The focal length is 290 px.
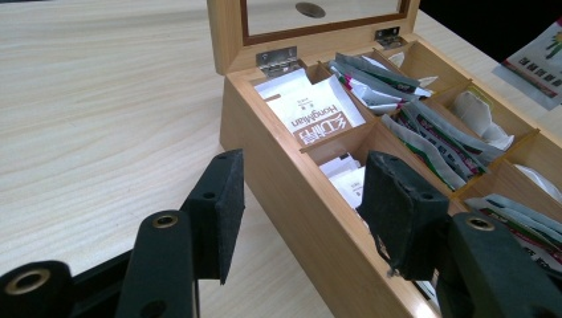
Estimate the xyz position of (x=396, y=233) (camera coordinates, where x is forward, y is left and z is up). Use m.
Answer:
(0.080, -0.032, -0.021)

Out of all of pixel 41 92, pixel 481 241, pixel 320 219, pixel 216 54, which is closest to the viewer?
pixel 481 241

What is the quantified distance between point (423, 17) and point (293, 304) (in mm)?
559

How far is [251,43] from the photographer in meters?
0.20

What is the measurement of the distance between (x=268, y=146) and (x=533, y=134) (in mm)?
229

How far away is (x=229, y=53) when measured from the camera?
198 mm

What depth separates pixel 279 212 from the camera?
205 millimetres

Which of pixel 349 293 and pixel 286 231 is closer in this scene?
pixel 349 293

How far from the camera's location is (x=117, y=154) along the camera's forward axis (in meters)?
0.23

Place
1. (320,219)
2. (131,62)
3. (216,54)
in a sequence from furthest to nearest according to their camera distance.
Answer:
(131,62)
(216,54)
(320,219)

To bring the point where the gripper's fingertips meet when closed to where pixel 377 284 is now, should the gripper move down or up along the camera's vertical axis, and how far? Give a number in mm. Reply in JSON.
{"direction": "down", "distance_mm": 54}

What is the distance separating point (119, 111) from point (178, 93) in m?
0.06

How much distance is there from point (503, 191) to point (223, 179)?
0.23m

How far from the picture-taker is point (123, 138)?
0.783 feet

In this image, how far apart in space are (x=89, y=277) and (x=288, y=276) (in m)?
0.15

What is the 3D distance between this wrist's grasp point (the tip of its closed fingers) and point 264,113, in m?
0.08

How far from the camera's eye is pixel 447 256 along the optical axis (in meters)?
0.07

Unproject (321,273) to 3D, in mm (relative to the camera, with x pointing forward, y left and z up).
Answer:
(183, -26, -73)

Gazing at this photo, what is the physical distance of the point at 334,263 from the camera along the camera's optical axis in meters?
0.17

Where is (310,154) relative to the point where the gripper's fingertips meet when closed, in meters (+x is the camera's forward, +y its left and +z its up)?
(0.071, -0.009, 0.010)

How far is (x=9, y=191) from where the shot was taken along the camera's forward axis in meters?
0.19

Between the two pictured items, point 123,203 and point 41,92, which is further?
point 41,92

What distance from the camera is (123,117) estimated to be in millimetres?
252

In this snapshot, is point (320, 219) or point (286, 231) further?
point (286, 231)

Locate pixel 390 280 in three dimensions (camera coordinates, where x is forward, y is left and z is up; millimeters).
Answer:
(135, -52, -57)

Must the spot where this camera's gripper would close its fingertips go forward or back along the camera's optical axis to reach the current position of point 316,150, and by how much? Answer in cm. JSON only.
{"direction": "forward", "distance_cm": 7.2}

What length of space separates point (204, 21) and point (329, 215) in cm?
32.5
